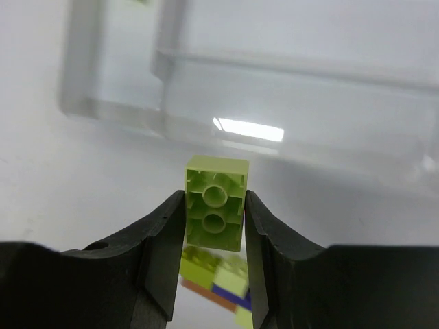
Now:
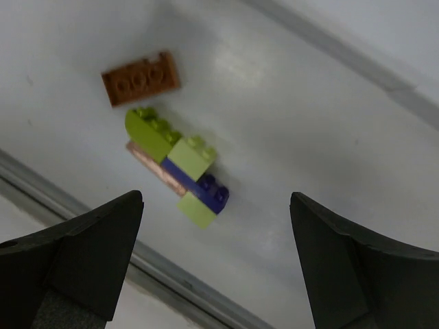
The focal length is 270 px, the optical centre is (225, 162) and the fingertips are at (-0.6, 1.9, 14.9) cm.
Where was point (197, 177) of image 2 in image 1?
[242, 293]
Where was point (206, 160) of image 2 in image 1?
[242, 276]
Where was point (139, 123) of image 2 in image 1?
[186, 263]
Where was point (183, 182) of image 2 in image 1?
[232, 300]
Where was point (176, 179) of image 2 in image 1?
[226, 299]
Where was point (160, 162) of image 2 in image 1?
[211, 289]
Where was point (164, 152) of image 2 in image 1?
[210, 280]
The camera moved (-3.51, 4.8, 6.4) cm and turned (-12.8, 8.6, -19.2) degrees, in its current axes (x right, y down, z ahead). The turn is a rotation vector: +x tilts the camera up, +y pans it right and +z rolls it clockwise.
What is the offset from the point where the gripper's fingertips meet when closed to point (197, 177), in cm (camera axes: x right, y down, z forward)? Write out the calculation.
Match in image 1: (242, 293)
Lens distortion: small
Without the rotation = (242, 293) rotated by (12.8, -8.6, 19.2) degrees = (171, 219)
Disparity in y = 219 - 177 = 42 px
Pixels from centre = 219 - 162 = 57 px
Depth = (focal length * move down - pixels from centre * move ahead) / disparity = (270 * 4.8 - 57 * 6.4) / 42 = (1296 - 364.8) / 42 = 931.2 / 42 = 22.2 cm
Right of the camera = (x - centre x) * depth / focal length = (197 - 225) * 22.2 / 270 = -2.3 cm
Down from the camera = (y - centre y) * depth / focal length = (177 - 162) * 22.2 / 270 = 1.2 cm
From the fingertips = (right, down, depth) - fingertips = (-2.3, 1.2, 22.2) - (-0.6, 1.9, 14.9) = (-1.7, -0.7, 7.3) cm
Would closing now pinch that exact spot? no
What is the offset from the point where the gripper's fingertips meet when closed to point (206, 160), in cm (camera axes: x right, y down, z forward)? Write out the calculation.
Match in image 1: (242, 276)
Lens distortion: small
Without the rotation = (242, 276) rotated by (12.8, -8.6, 19.2) degrees = (175, 205)
Disparity in y = 205 - 160 = 45 px
Pixels from centre = 205 - 162 = 43 px
Depth = (focal length * move down - pixels from centre * move ahead) / disparity = (270 * 4.8 - 43 * 6.4) / 45 = (1296 - 275.2) / 45 = 1020.8 / 45 = 22.7 cm
Right of the camera = (x - centre x) * depth / focal length = (206 - 225) * 22.7 / 270 = -1.6 cm
Down from the camera = (y - centre y) * depth / focal length = (160 - 162) * 22.7 / 270 = -0.2 cm
From the fingertips = (right, down, depth) - fingertips = (-1.6, -0.2, 22.7) - (-0.6, 1.9, 14.9) = (-1.0, -2.1, 7.8) cm
Would closing now pinch that exact spot? no
